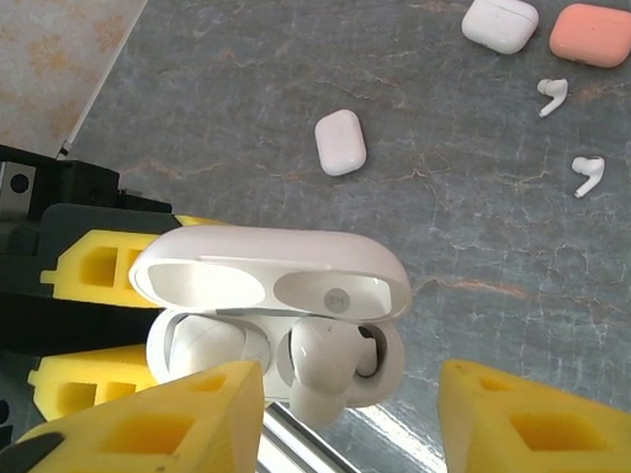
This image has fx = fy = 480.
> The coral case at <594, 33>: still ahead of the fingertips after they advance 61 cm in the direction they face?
No
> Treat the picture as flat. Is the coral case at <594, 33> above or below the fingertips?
The coral case at <594, 33> appears above the fingertips in the picture.
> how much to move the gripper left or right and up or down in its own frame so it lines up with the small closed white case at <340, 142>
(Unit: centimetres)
To center the small closed white case at <340, 142> on the tool axis, the gripper moves 0.8 cm to the left and 7.4 cm down.
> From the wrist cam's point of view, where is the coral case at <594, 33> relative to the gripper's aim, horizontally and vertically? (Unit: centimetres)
18.9 cm to the right and 2.6 cm up in the tool frame.
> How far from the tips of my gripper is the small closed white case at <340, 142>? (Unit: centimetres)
The small closed white case at <340, 142> is 35.9 cm away.
